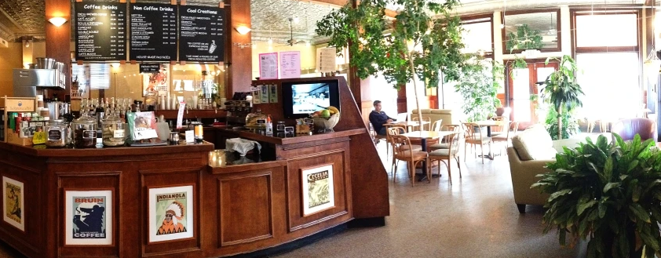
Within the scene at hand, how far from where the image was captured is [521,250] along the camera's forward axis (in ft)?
13.3

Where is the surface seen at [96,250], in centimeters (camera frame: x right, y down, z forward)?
(-171, 89, 366)

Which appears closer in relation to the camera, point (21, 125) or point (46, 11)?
point (21, 125)

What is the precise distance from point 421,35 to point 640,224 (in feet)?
19.0

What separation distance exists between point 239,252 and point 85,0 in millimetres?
5222

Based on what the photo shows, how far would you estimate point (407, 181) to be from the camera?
7.49m

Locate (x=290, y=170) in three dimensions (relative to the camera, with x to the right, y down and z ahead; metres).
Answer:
(-0.34, 0.36, 4.28)

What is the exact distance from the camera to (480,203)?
5.82 meters

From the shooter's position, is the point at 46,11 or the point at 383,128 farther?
the point at 383,128

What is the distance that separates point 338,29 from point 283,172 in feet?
16.7

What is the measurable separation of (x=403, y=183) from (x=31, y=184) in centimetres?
488

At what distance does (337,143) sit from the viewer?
4687mm

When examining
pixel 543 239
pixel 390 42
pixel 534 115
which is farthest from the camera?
pixel 534 115

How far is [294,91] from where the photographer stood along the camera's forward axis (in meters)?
4.94

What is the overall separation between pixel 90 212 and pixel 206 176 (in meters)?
0.84

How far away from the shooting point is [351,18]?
8.55 meters

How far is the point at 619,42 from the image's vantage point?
1290cm

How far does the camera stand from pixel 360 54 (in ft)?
29.0

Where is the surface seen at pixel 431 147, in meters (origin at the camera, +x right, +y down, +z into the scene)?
(1.67, 0.30, 8.24)

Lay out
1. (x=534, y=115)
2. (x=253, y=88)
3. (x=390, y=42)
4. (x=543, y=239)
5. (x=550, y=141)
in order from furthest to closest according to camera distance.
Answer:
(x=534, y=115), (x=390, y=42), (x=550, y=141), (x=253, y=88), (x=543, y=239)

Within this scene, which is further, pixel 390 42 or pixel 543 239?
pixel 390 42

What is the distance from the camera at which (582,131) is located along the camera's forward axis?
1320cm

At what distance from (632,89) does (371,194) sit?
35.8 feet
